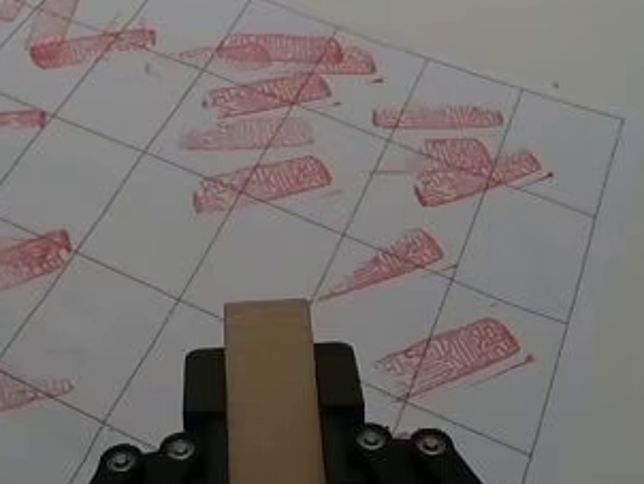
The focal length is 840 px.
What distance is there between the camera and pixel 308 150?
266 millimetres

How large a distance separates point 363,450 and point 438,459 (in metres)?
0.013

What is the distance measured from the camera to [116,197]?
0.841 ft

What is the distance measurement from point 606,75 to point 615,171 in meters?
0.039

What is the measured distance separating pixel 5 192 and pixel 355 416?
15.0cm

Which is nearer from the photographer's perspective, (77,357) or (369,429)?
(369,429)

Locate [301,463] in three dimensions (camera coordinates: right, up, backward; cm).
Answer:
(-0.4, -3.9, -15.5)

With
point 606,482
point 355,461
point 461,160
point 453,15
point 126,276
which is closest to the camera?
point 355,461

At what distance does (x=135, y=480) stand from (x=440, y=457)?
0.053 metres

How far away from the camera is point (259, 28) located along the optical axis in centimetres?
28.8

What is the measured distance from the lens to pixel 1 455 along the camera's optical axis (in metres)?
0.223

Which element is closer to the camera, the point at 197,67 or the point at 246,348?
the point at 246,348

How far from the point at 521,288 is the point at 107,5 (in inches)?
6.75

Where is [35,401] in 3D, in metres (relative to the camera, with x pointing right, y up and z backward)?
(-0.079, -0.044, -0.229)

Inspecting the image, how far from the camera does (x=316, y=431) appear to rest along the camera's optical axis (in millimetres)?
157

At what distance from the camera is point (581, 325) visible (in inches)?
9.46

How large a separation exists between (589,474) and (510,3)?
0.163 meters

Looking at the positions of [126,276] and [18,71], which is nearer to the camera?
[126,276]

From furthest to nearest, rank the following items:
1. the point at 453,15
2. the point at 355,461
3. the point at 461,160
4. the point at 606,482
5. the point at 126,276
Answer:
the point at 453,15 → the point at 461,160 → the point at 126,276 → the point at 606,482 → the point at 355,461

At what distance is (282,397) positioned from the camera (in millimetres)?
159

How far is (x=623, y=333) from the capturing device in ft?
0.785

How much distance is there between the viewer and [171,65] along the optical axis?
28.0cm

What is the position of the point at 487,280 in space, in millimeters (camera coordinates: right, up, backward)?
(46, -10, -246)
